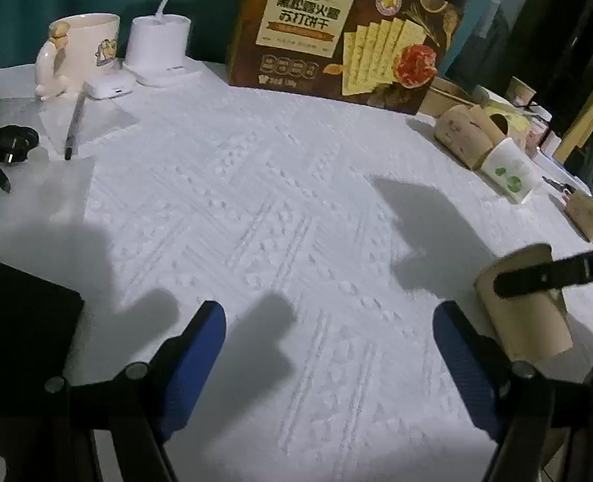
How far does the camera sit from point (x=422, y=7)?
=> About 13.5 inches from the camera.
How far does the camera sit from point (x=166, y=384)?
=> About 2.9 inches from the camera.
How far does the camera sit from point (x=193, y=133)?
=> About 11.3 inches from the camera.
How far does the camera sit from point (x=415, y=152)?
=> About 15.6 inches from the camera.
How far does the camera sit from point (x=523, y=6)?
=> About 31.7 inches from the camera.
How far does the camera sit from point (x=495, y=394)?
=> About 2.4 inches from the camera.
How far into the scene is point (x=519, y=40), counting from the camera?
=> Roughly 34.9 inches from the viewpoint.
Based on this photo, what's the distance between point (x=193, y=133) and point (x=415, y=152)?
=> I get 11.2 inches.
